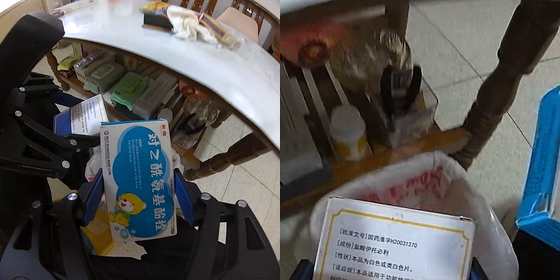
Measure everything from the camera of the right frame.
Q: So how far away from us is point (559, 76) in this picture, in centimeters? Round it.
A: 89
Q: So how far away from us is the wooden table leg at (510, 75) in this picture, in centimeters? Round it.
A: 36
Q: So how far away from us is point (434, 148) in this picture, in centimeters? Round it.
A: 45
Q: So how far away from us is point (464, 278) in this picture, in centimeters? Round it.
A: 10
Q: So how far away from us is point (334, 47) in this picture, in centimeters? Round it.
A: 50
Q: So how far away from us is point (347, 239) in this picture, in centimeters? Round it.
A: 10
